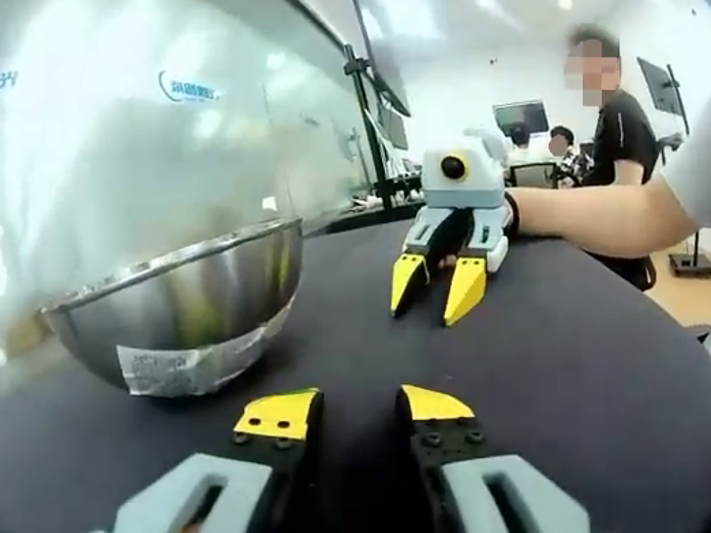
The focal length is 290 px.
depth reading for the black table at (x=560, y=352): 12.8 centimetres.
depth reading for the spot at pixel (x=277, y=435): 6.6 centimetres.
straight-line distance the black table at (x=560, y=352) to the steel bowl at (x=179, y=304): 19.2 centimetres.
